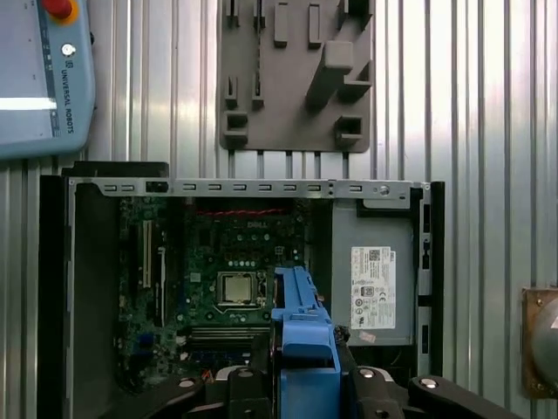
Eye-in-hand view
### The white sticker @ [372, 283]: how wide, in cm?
roughly 4.2 cm

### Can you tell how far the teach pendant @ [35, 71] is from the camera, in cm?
roughly 42.6 cm

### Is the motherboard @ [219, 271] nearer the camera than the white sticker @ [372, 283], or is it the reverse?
the white sticker

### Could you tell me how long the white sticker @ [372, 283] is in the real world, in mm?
roughly 78 mm

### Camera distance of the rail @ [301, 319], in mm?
roughly 141 mm

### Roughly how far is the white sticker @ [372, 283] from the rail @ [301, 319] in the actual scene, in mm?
roughly 201 mm

